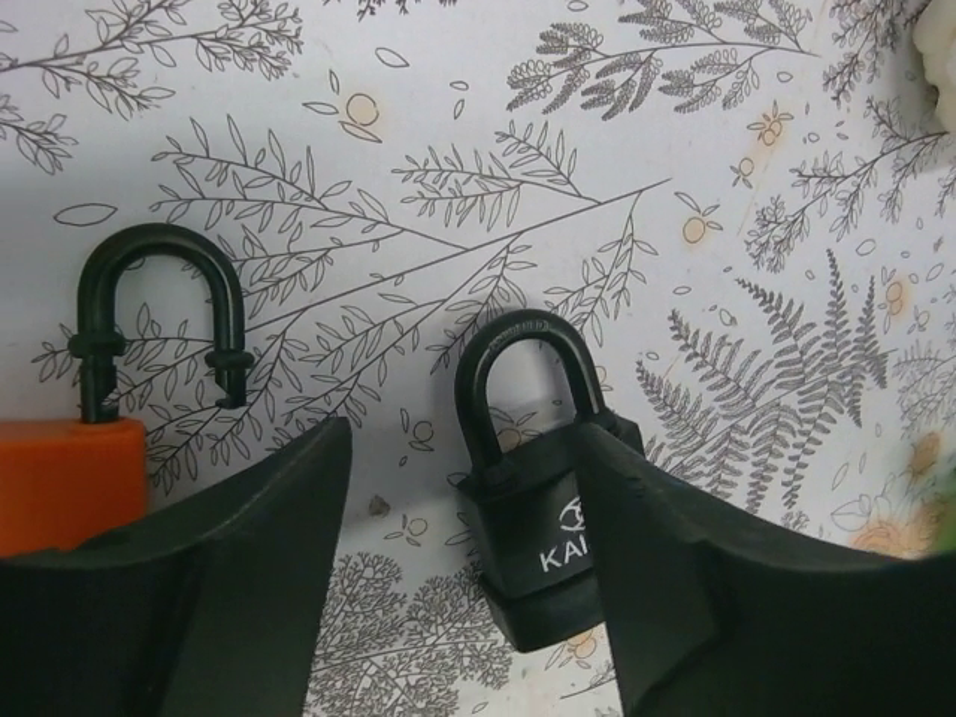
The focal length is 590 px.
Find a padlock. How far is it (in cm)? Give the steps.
Position in the image: (545, 554)
Opposite edges: (533, 647), (538, 311)
Size in pixels = sqrt((538 - 533)^2 + (647 - 311)^2) = 336 px
True size ≈ 9.1 cm
Depth = focal length * true size / size in pixels = 590 * 9.1 / 336 = 16.0 cm
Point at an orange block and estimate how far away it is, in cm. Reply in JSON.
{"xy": [67, 465], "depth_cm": 11.3}
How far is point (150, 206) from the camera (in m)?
0.126
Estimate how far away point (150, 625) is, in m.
0.059
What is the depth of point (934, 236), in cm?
22.9
